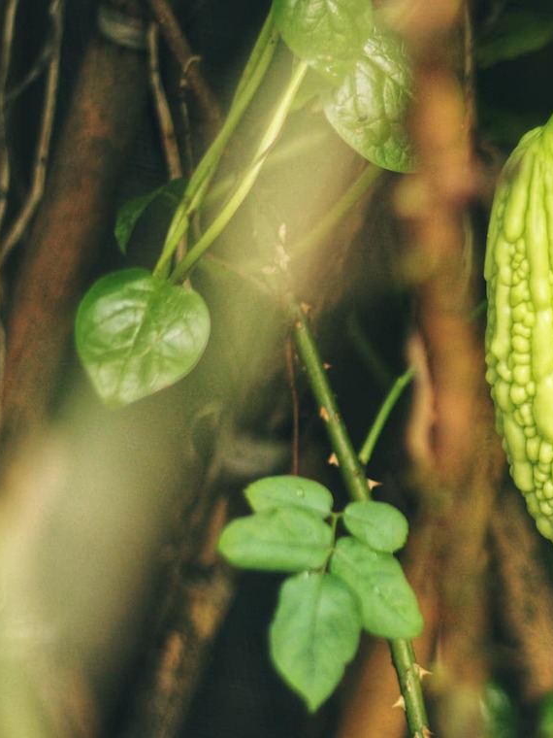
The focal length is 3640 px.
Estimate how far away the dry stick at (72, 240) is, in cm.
133.4
